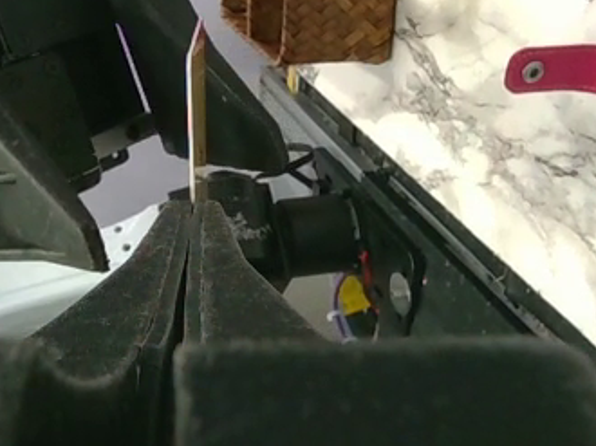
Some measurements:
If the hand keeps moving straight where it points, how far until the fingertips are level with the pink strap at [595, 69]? 4.8 in
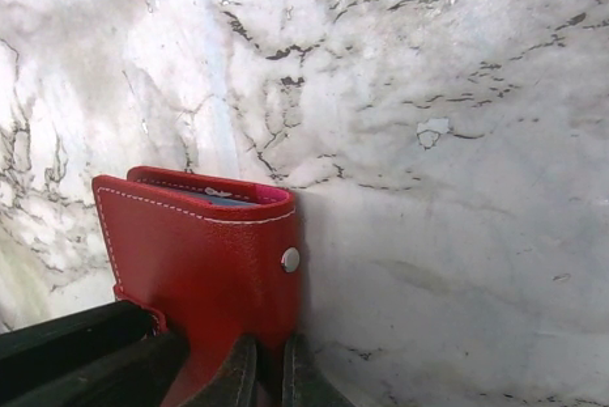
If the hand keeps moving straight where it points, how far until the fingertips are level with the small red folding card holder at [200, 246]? 0.5 in
